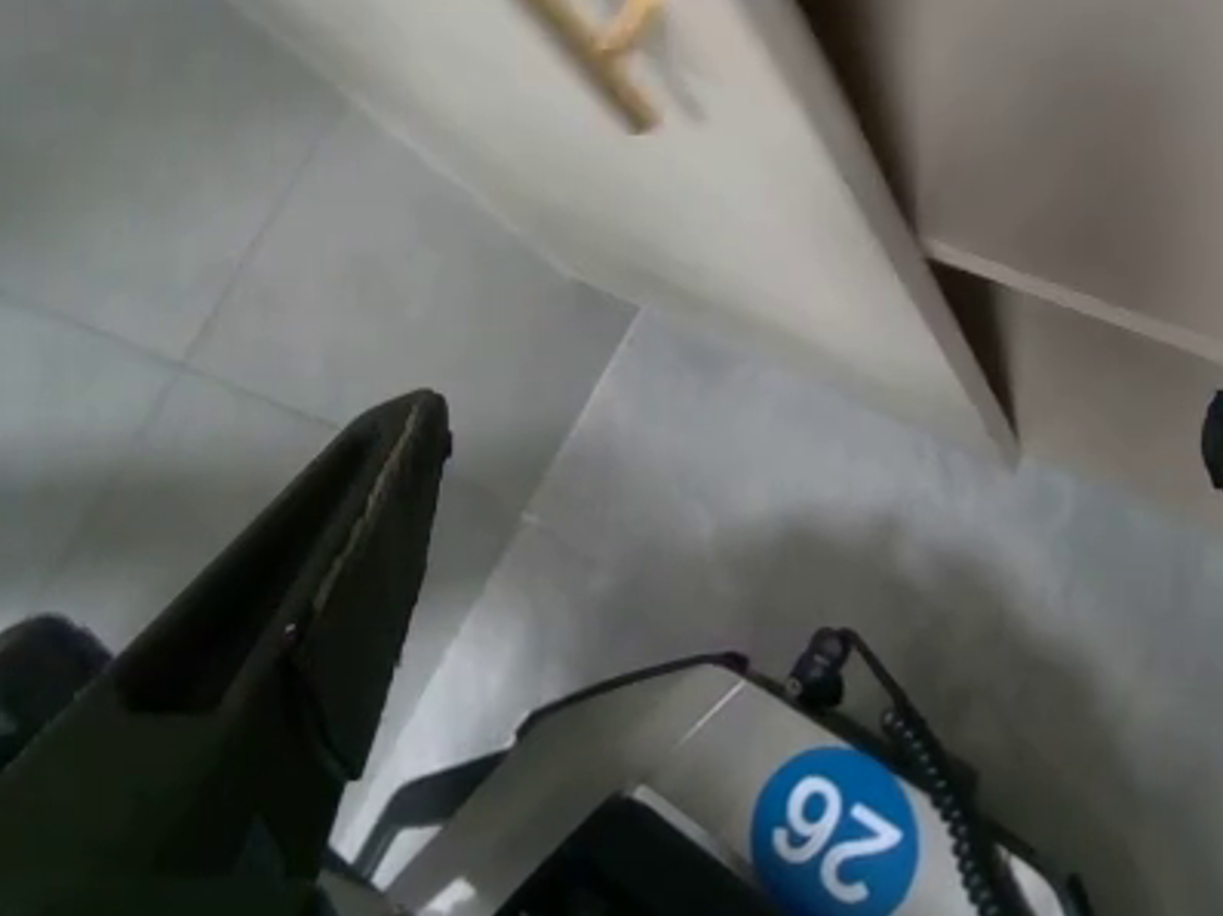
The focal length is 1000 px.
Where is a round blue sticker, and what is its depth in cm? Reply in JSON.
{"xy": [834, 831], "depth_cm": 54.9}
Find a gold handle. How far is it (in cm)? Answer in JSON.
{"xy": [594, 47], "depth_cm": 28.2}
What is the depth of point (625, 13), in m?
0.284
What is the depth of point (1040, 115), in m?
0.455
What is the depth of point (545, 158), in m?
0.520
